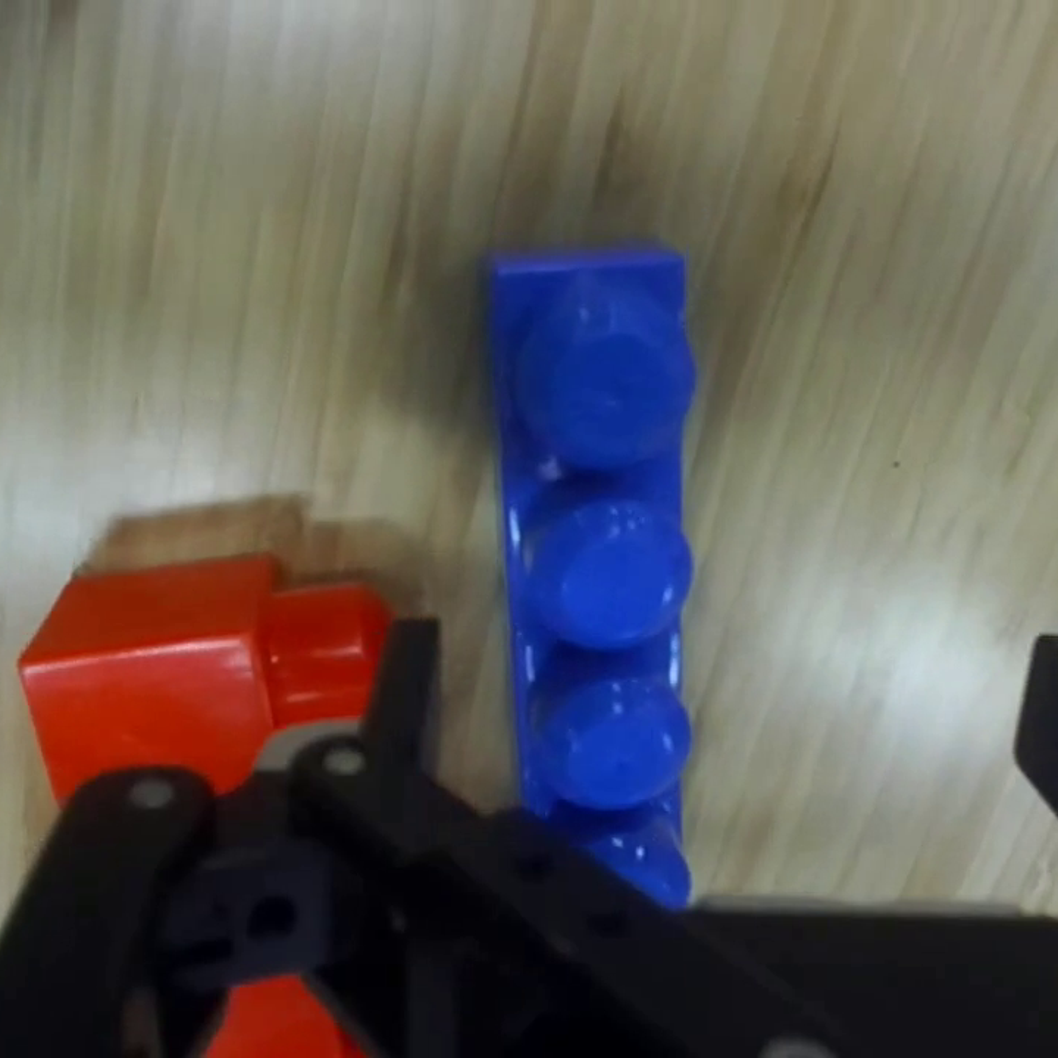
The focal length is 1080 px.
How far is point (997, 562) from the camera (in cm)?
21.8
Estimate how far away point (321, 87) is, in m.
0.171
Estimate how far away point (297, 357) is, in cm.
18.8
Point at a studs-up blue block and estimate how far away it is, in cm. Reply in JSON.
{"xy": [594, 365], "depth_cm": 15.3}
